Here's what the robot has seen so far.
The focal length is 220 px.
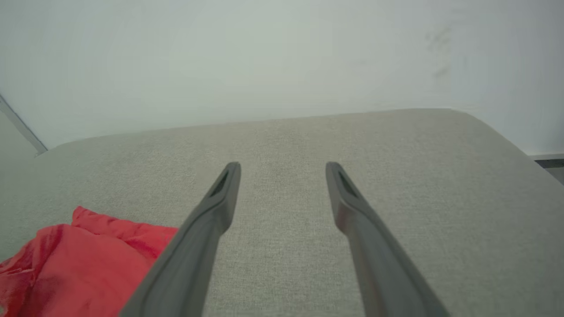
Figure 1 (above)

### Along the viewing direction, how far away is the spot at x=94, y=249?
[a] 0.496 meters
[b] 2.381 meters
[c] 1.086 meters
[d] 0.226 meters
d

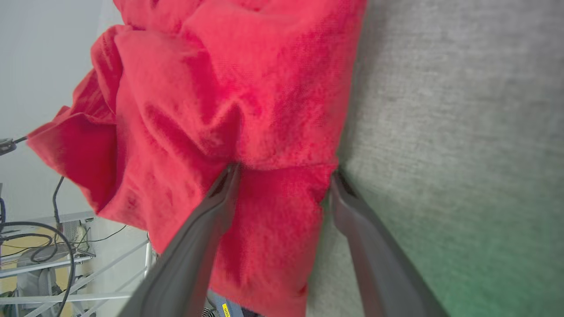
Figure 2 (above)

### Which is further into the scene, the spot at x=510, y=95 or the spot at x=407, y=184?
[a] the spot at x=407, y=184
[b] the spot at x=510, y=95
a

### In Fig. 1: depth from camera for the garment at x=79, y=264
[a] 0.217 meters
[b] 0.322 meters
a

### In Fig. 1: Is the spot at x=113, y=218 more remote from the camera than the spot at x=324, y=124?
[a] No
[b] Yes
a

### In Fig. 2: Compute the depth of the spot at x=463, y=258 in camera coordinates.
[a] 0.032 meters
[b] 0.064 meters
b

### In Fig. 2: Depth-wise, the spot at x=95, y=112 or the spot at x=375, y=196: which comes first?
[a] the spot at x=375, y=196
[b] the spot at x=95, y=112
a

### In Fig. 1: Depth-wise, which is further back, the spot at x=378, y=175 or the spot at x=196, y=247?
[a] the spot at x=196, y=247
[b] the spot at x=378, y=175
b

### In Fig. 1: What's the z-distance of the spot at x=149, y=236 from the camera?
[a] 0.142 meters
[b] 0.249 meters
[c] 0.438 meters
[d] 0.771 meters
b

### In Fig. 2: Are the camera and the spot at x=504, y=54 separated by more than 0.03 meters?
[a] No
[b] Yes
b

